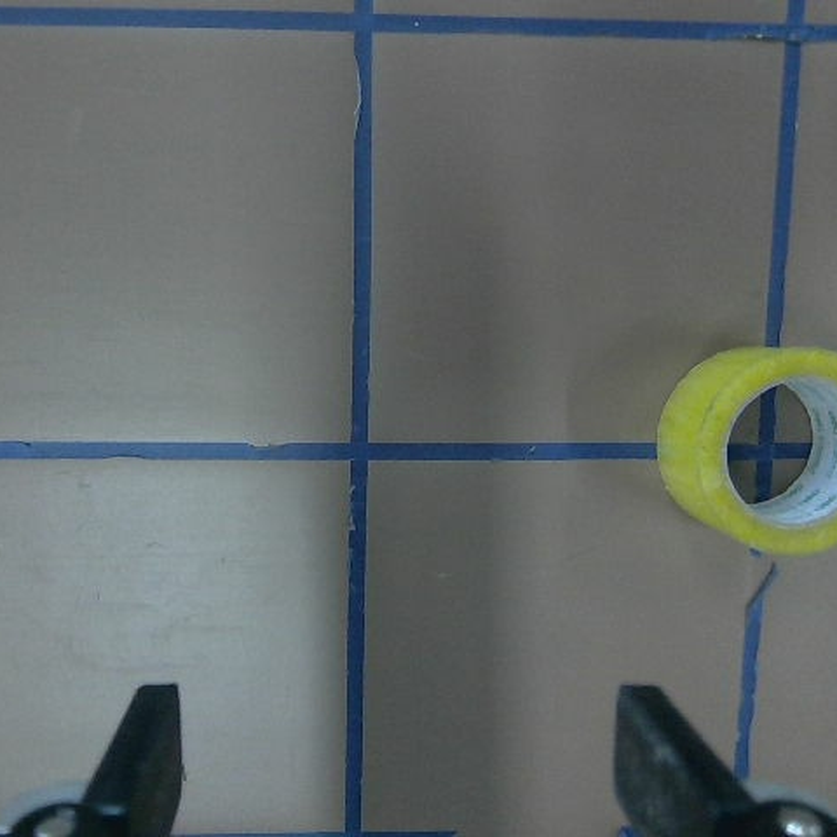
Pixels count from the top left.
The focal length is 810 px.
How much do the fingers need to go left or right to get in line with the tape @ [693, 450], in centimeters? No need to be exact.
right: 18 cm
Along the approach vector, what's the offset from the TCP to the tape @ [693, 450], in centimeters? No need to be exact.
around 28 cm
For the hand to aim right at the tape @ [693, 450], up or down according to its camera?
up
